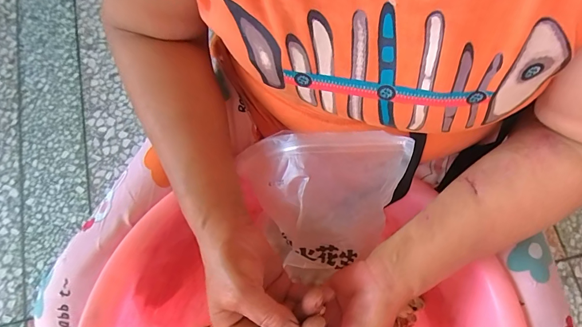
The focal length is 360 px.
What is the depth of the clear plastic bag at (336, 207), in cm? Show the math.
Endpoints: (236, 160), (410, 160)
Physical size ≈ 17.7 cm
Size in the image = 410 - 236 = 174 px
Distance from the camera = focal length × physical size / size in the image = 360 × 17.7 / 174 = 36.6 cm
